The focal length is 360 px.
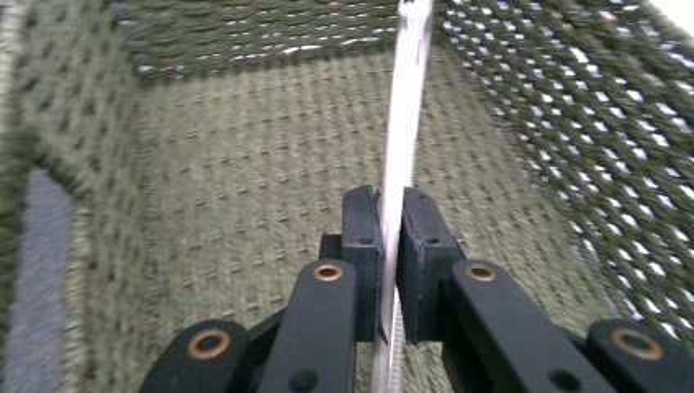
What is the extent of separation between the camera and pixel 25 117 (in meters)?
0.108

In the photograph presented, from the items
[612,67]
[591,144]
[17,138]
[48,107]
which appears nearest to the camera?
[17,138]

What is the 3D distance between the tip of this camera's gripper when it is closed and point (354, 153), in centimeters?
13.7

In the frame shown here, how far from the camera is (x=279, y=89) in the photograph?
0.872ft

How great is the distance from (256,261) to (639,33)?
223 millimetres

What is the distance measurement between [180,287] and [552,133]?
240 mm

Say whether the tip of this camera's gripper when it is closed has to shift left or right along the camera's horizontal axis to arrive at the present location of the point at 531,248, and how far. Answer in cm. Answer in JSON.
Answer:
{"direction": "right", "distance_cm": 10.5}

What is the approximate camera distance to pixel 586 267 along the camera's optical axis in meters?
0.217

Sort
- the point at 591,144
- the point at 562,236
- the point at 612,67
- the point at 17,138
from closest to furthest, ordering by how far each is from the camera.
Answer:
the point at 17,138
the point at 612,67
the point at 591,144
the point at 562,236

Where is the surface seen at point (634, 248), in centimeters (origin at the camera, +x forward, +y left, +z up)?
(19.0, -15.5, -2.8)

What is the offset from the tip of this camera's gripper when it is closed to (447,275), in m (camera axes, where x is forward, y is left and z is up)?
(-0.035, -0.013, -0.010)

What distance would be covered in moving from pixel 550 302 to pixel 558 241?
0.136ft

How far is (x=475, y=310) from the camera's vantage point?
61 mm

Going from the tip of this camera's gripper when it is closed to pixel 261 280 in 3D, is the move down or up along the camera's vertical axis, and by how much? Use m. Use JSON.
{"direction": "down", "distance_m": 0.039}

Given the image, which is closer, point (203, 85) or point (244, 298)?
point (244, 298)

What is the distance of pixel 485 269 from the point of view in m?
0.073

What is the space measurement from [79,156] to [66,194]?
0.015m

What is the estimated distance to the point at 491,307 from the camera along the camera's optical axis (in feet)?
0.201

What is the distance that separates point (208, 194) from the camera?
8.64 inches

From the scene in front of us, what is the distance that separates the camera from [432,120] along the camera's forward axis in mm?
265

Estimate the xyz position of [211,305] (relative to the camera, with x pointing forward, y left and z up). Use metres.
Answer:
(0.187, 0.072, -0.057)

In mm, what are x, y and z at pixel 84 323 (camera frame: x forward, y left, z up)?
(118, 88, -43)

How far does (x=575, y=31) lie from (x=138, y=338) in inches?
10.74

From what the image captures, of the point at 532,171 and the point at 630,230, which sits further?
the point at 532,171

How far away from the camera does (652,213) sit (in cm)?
17.8

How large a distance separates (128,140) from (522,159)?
255mm

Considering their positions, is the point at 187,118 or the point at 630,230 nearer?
the point at 630,230
